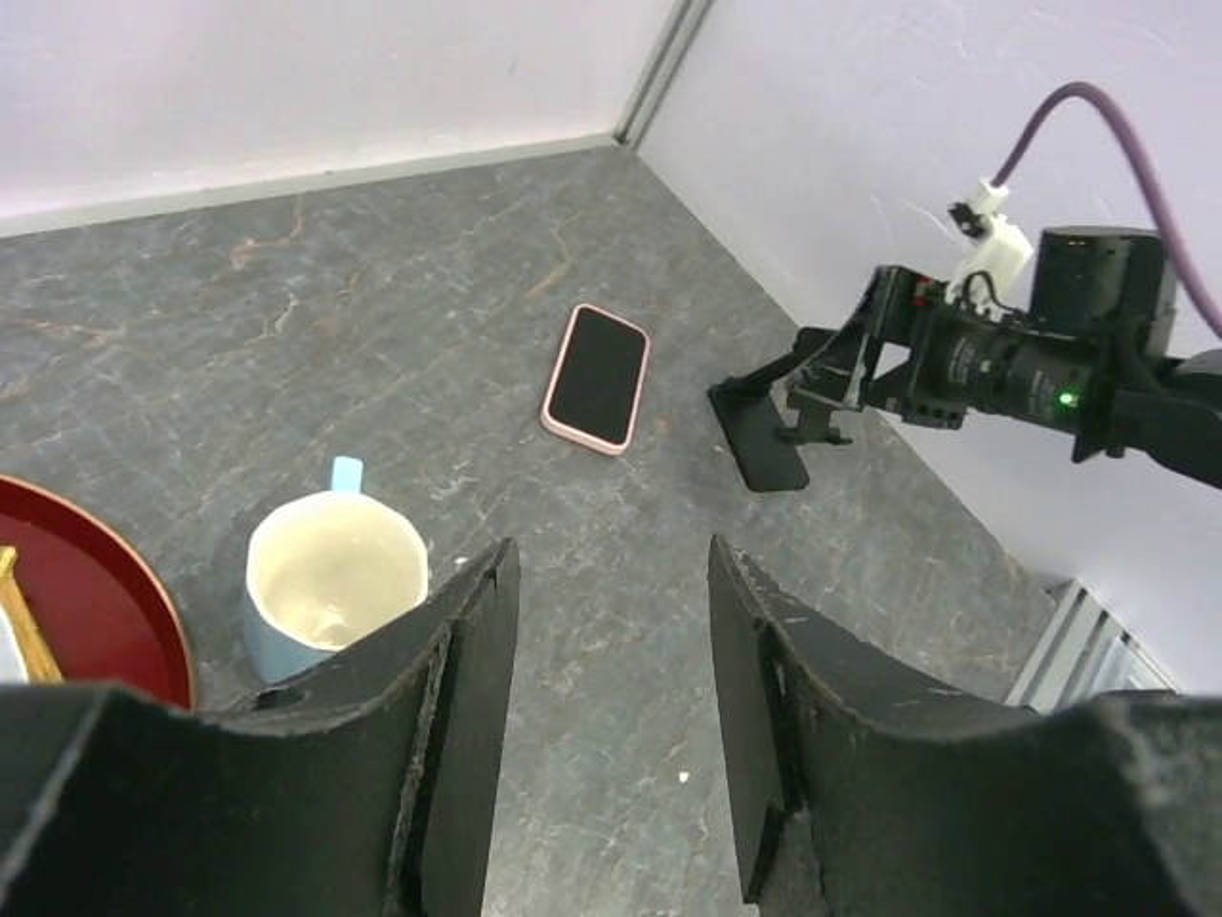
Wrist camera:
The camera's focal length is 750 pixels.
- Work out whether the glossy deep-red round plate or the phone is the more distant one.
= phone
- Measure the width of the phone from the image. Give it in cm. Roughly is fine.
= 8
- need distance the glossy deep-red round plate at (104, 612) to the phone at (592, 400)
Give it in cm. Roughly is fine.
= 36
